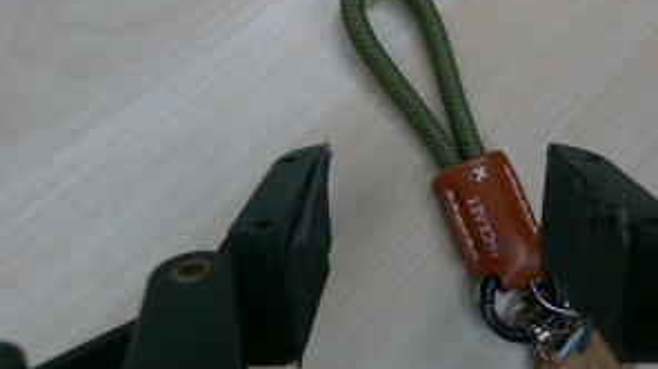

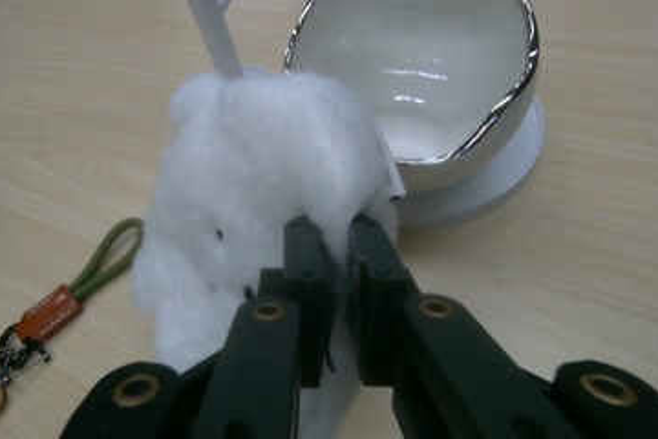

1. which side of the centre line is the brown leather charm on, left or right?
Left.
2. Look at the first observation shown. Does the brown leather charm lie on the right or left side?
Right.
